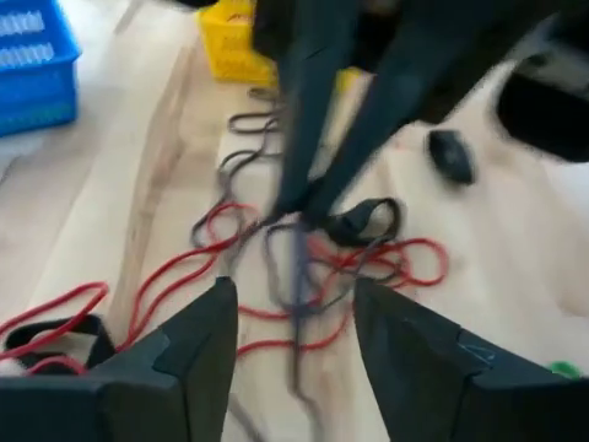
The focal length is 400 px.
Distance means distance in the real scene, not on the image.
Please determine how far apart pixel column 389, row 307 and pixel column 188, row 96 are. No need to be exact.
31 cm

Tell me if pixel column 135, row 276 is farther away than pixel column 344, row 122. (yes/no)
No

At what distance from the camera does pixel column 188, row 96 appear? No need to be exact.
34 cm

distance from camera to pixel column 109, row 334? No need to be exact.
20 cm

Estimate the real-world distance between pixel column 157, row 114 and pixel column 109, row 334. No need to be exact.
19 cm

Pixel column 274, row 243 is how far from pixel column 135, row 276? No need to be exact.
9 cm

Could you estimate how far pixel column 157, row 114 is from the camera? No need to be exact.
32 cm

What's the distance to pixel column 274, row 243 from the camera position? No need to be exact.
25 cm

